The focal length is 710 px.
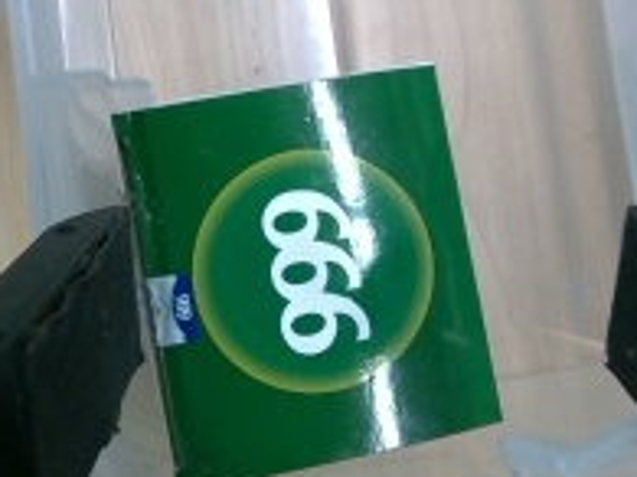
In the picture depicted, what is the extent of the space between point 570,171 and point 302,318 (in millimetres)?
138

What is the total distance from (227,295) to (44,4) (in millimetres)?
73

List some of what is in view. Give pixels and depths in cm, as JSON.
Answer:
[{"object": "green box", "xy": [311, 272], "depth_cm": 16.0}]

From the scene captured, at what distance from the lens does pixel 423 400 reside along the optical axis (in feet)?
0.537

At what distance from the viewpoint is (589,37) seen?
0.255 metres

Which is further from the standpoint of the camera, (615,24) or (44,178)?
(615,24)

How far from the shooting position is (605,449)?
0.521ft

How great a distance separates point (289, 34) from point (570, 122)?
10.5 cm

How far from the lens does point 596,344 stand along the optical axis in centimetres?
25.2

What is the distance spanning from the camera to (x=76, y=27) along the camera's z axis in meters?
0.231

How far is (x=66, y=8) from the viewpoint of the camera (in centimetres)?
23.0

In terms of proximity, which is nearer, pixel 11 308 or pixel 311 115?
pixel 11 308

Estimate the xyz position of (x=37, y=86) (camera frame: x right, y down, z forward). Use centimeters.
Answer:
(-5.5, -3.0, 13.6)

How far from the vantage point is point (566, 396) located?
25.0cm

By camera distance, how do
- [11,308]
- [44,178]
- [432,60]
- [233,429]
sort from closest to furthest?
[11,308] → [44,178] → [233,429] → [432,60]

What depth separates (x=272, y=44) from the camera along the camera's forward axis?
0.239m

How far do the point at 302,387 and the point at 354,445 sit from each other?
18 millimetres

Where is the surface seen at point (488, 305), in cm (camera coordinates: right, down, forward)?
(5.9, 2.3, 24.7)
